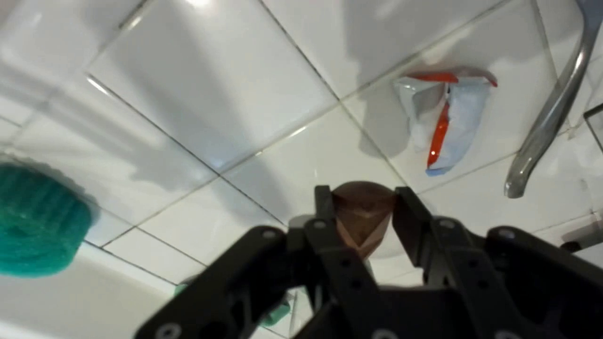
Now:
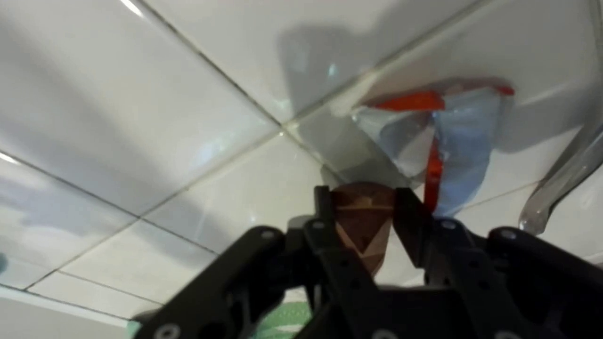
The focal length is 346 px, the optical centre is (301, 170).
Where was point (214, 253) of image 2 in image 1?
[266, 213]
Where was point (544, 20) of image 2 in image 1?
[511, 33]
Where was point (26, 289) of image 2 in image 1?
[103, 246]
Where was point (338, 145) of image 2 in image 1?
[375, 117]
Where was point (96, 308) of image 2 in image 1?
[153, 270]
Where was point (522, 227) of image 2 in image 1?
[506, 191]
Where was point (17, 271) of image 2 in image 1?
[103, 226]
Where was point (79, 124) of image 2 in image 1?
[203, 94]
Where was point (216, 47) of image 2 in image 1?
[308, 43]
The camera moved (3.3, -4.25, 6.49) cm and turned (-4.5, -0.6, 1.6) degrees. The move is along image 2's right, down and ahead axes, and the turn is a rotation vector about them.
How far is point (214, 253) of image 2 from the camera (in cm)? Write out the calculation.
Same point in image 1: (266, 213)
Lens distortion: small
Corrected for the turn = (266, 213) rotated by (4.5, 0.6, -1.6) degrees = (271, 186)
Parallax in y = 186 − 253 = -67 px
Pixels from centre = 186 − 170 = 16 px
Depth = (focal length × move down − pixels from centre × move ahead) / parallax = (346 × (-4.25) − 16 × 6.49) / (-67) = (-1470.5 − 103.84) / (-67) = -1574.34 / (-67) = 23.5 cm
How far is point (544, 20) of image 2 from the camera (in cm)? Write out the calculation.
Same point in image 1: (511, 33)
Lens distortion: small
Corrected for the turn = (511, 33) rotated by (4.5, 0.6, -1.6) degrees = (519, -7)
Parallax in y = -7 − 20 = -27 px
Pixels from centre = -7 − 170 = -177 px
Depth = (focal length × move down − pixels from centre × move ahead) / parallax = (346 × (-4.25) − (-177) × 6.49) / (-27) = (-1470.5 − (-1148.73)) / (-27) = -321.77 / (-27) = 11.9 cm
